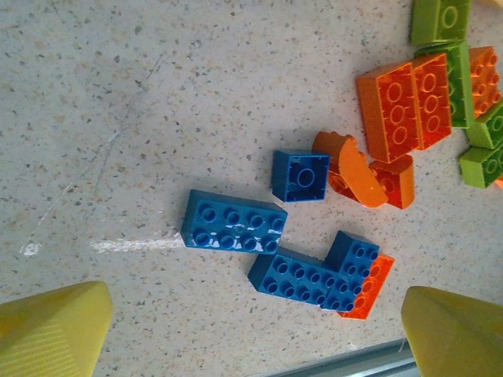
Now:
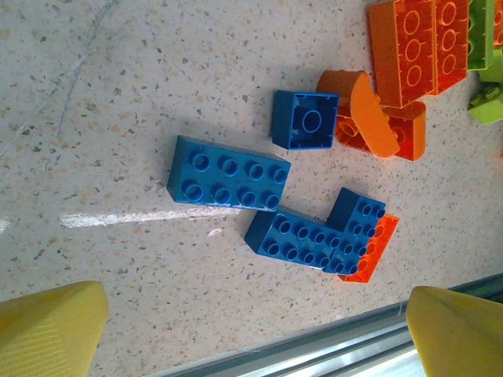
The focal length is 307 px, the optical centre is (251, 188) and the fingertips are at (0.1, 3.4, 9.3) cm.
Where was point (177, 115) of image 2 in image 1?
[191, 173]
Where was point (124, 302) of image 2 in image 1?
[140, 331]
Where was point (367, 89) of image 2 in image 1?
[354, 151]
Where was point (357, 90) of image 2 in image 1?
[345, 152]
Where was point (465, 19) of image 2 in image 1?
[445, 86]
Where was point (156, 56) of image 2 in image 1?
[174, 127]
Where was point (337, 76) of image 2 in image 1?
[329, 138]
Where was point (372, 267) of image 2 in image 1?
[370, 304]
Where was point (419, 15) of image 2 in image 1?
[401, 86]
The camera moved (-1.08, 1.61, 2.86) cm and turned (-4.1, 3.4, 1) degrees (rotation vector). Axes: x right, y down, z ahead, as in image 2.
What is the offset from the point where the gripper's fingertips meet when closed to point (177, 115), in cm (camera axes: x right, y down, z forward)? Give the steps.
Same point in image 1: (191, 173)
Lens distortion: small
Without the rotation = (191, 173) rotated by (4.1, -3.4, -1) degrees = (171, 152)
Parallax in y = 152 − 115 = 37 px
Pixels from centre = 152 − 188 = -36 px
Depth = (focal length × move down − pixels from centre × move ahead) ÷ parallax = (307 × 1.61 − (-36) × 2.86) ÷ 37 = (494.27 − (-102.96)) ÷ 37 = 597.23 ÷ 37 = 16.1 cm
Right of the camera = (x − centre x) × depth ÷ focal length = (177 − 251) × 16.1 ÷ 307 = -3.9 cm
Down from the camera = (y − centre y) × depth ÷ focal length = (115 − 188) × 16.1 ÷ 307 = -3.8 cm
Offset = (right, down, depth) − fingertips = (-3.9, -3.8, 16.1) − (0.1, 3.4, 9.3) = (-4.0, -7.2, 6.8) cm
Between the fingers? no
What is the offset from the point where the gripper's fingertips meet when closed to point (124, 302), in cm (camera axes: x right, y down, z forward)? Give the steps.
Same point in image 1: (140, 331)
Lens distortion: small
Without the rotation = (140, 331) rotated by (4.1, -3.4, -1) degrees = (125, 310)
Parallax in y = 310 − 302 = 8 px, too small to triangulate
Depth by eye ≈ 18.5 cm
Right of the camera = (x − centre x) × depth ÷ focal length = (124 − 251) × 18.5 ÷ 307 = -7.7 cm
Down from the camera = (y − centre y) × depth ÷ focal length = (302 − 188) × 18.5 ÷ 307 = 6.9 cm
Offset = (right, down, depth) − fingertips = (-7.7, 6.9, 18.5) − (0.1, 3.4, 9.3) = (-7.8, 3.5, 9.2) cm
Between the fingers? no
